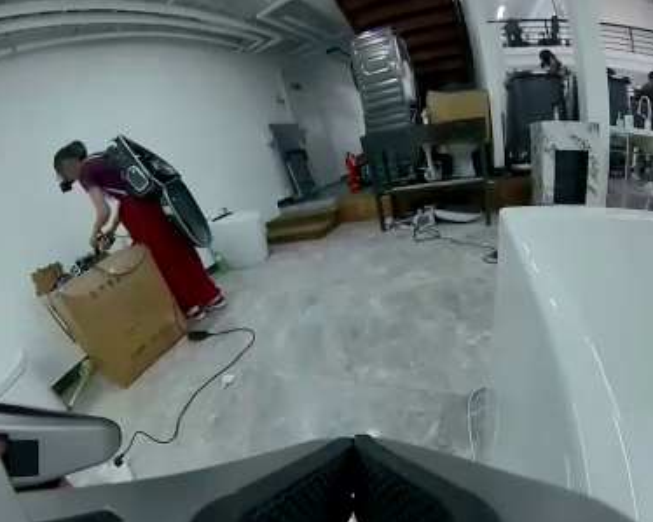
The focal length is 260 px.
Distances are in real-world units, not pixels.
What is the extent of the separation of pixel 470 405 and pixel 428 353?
273mm

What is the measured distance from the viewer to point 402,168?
275.4 centimetres

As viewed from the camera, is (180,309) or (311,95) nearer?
(180,309)

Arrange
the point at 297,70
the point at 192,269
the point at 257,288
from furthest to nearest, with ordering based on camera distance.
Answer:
the point at 297,70 > the point at 257,288 > the point at 192,269

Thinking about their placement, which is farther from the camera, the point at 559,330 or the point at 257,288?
the point at 257,288

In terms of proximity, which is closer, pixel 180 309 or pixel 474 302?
pixel 474 302

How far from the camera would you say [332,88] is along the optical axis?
5.005 m

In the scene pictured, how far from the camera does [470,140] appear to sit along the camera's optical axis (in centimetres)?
220.6

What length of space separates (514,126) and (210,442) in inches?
127.40

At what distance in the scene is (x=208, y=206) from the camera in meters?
2.672

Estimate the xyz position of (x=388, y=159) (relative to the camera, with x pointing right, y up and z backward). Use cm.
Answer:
(64.5, 110.8, -279.1)

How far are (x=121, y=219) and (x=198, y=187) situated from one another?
1.284 metres

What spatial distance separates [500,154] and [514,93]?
2.019 feet

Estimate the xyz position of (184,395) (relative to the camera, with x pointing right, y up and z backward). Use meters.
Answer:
(-0.658, -0.576, -1.033)

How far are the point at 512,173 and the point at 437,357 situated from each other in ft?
7.668

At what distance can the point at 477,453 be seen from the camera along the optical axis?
1.615 ft

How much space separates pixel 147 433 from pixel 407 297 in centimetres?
134.8

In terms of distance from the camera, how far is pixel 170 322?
4.878 ft

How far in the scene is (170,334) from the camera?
1.471 meters

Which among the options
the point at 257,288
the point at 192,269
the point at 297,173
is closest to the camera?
the point at 192,269

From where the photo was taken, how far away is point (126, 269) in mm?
1308

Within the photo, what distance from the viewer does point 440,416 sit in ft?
2.077

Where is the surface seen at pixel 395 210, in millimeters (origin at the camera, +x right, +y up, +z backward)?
(697, 533, -2680)
